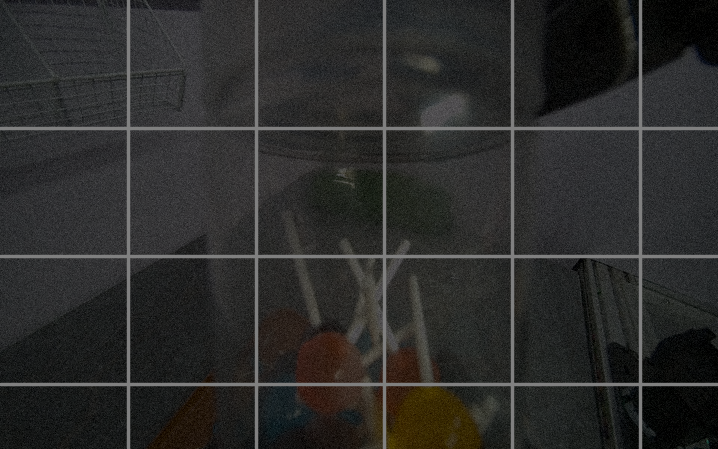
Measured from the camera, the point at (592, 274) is twenty-one inches away.
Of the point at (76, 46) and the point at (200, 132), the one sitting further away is the point at (200, 132).
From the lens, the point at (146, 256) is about eighteen inches away.
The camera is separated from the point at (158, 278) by seventeen inches.
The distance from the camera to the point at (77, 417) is eleven inches.
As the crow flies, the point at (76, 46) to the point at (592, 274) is thirty-seven inches.
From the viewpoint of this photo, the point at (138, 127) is sixteen inches away.
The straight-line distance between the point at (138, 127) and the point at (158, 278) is nine inches.
